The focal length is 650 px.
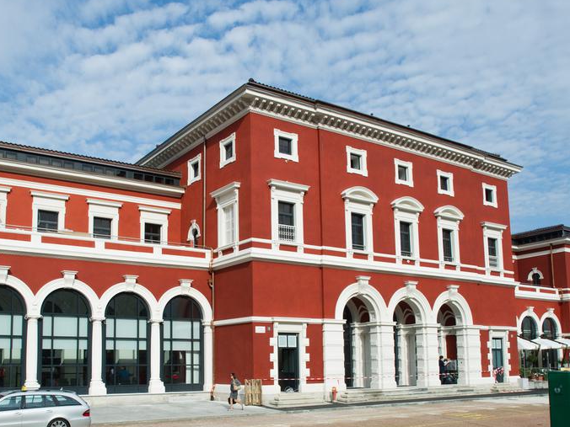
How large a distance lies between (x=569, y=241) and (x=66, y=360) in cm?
3939

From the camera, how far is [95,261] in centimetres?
2805

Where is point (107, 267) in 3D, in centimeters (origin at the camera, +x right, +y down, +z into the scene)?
(-789, 240, 2837)

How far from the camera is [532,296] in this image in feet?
158

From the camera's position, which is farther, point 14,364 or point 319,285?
point 319,285

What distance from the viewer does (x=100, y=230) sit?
3225cm

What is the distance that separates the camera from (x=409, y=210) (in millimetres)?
35946

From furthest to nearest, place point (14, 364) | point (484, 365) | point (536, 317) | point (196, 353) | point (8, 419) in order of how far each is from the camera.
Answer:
point (536, 317) > point (484, 365) > point (196, 353) > point (14, 364) > point (8, 419)

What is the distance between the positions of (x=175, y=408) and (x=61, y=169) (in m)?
13.3

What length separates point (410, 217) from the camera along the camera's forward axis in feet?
118

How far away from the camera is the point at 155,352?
28.8 m

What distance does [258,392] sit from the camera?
26.9 metres

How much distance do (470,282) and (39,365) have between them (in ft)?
79.2

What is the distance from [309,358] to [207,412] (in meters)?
6.50

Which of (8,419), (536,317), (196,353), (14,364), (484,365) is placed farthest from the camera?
(536,317)

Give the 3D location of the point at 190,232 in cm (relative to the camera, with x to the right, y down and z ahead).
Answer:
(-497, 99, 3403)

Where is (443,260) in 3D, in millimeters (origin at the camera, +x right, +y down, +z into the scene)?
(8875, 2707, 37448)

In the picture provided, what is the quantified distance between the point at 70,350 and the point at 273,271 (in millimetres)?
9507

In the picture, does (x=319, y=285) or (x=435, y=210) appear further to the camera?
(x=435, y=210)

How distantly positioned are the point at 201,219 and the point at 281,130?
6.23 metres

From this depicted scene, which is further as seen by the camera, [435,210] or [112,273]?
[435,210]

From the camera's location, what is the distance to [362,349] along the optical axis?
3401cm

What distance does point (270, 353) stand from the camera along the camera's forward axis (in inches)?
1115
